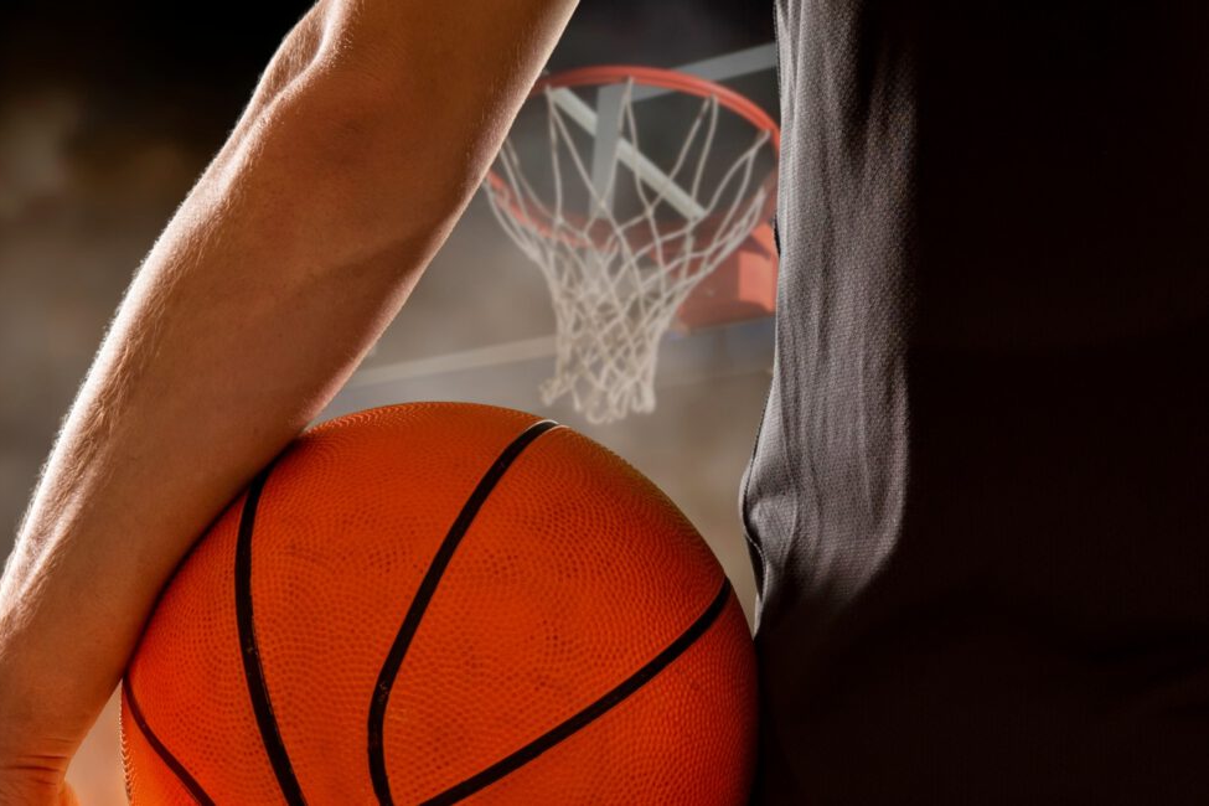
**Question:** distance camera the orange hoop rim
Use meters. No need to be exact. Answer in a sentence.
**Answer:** The camera sees the orange hoop rim at a depth of 2.8 m.

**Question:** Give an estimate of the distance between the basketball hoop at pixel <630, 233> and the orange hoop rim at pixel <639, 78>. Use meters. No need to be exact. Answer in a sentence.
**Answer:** From the basketball hoop at pixel <630, 233> to the orange hoop rim at pixel <639, 78> it is 0.5 m.

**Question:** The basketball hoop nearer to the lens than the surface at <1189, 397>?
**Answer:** No

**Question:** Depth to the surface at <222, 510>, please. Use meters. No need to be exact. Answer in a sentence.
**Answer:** As far as I can tell, the surface at <222, 510> is 1.4 m from the camera.

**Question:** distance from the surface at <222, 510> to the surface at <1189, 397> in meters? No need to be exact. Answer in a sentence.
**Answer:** As the crow flies, the surface at <222, 510> to the surface at <1189, 397> is 0.7 m.

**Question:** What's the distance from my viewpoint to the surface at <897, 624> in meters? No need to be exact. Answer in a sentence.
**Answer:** The depth of the surface at <897, 624> is 1.4 m.

